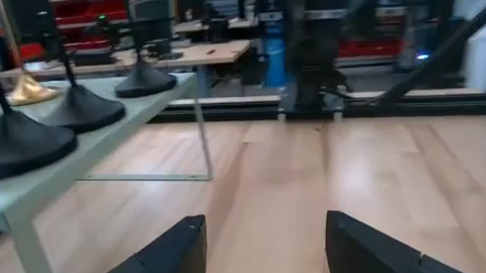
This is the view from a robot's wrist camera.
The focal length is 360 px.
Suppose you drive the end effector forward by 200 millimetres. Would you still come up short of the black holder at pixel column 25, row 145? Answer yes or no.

No.

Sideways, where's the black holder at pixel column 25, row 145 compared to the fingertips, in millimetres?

Roughly 136 millimetres left for the black holder at pixel column 25, row 145.

